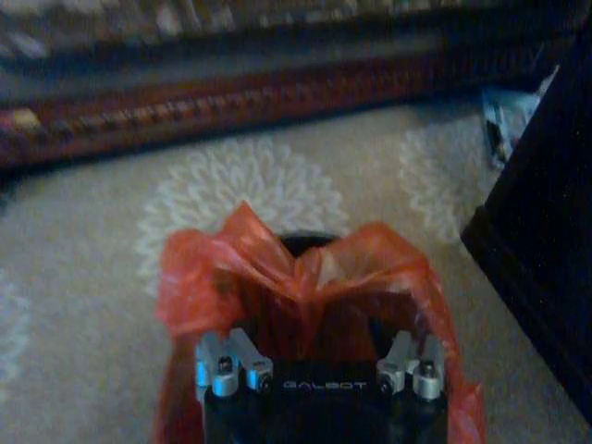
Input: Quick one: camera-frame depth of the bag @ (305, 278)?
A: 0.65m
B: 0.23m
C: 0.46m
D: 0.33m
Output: B: 0.23m
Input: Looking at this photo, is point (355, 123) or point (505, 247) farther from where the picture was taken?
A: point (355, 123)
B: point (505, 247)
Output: A: point (355, 123)
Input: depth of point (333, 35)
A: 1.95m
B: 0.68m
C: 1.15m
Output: B: 0.68m
